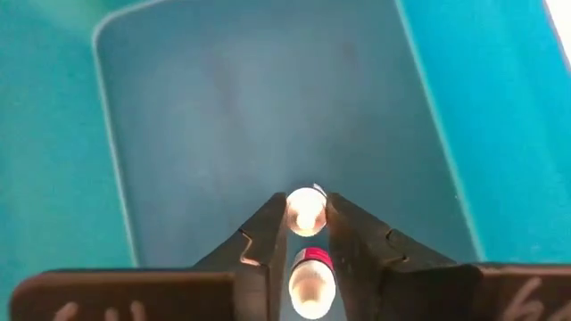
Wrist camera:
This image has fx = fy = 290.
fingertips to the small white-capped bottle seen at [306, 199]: 0.007 meters.
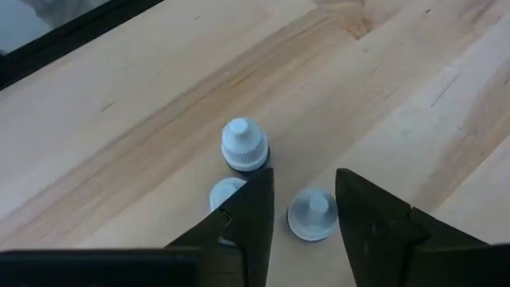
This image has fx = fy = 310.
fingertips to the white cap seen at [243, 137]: 0.029 meters.
